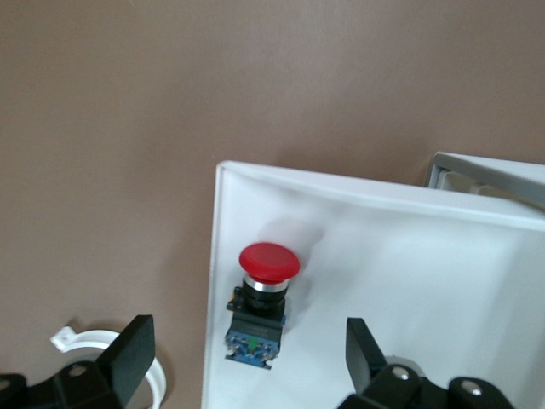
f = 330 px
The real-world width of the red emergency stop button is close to 0.037 metres.
